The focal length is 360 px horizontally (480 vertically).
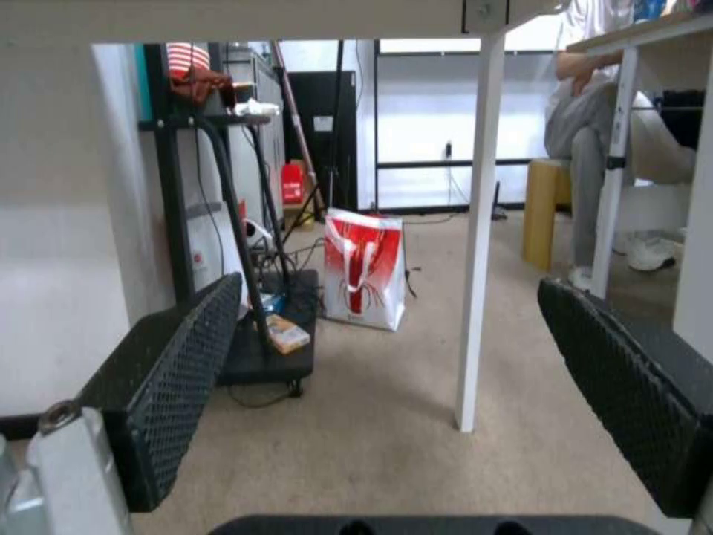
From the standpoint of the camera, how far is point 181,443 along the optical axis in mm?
83

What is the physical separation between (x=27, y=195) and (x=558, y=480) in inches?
47.87

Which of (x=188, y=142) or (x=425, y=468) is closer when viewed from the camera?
(x=425, y=468)

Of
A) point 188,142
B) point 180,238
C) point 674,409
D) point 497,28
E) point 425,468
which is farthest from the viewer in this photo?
point 188,142

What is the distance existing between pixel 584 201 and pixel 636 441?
5.692 feet

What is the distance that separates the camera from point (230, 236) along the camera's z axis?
1.083m

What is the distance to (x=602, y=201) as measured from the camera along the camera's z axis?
122.1 cm

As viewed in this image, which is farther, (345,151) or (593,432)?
(345,151)

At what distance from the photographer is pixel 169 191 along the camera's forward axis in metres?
0.914

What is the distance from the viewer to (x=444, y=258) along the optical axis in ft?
6.643

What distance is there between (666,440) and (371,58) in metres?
2.866

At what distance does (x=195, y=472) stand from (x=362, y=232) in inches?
29.89

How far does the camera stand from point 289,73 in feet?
8.568

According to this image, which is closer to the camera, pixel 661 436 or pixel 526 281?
pixel 661 436

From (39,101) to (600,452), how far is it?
132.7cm

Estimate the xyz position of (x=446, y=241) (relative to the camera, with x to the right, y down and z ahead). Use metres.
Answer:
(0.559, -0.136, 2.322)

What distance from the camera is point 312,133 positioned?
2.717m

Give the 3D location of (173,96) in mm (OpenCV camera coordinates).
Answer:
(-460, -321, 887)

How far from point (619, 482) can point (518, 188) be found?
2549 mm

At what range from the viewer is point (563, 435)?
0.863m

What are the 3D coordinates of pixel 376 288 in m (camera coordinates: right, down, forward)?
(0.060, 0.051, 1.286)

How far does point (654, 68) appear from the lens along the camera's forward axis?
1101 mm

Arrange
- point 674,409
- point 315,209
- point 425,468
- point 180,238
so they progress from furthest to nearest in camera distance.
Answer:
point 315,209 → point 180,238 → point 425,468 → point 674,409
